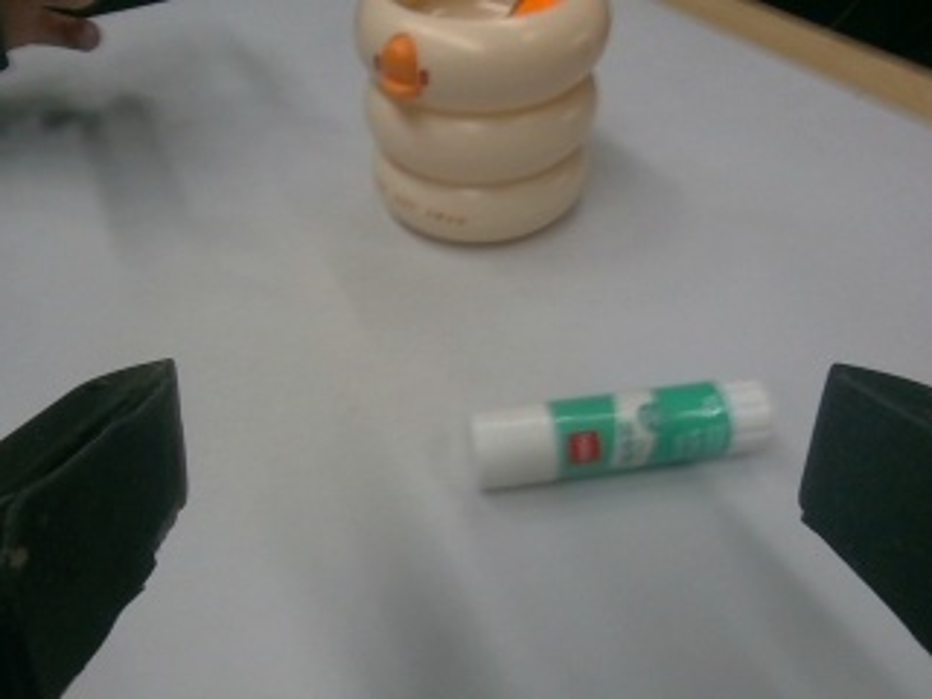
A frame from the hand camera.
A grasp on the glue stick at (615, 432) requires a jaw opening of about 24 mm.
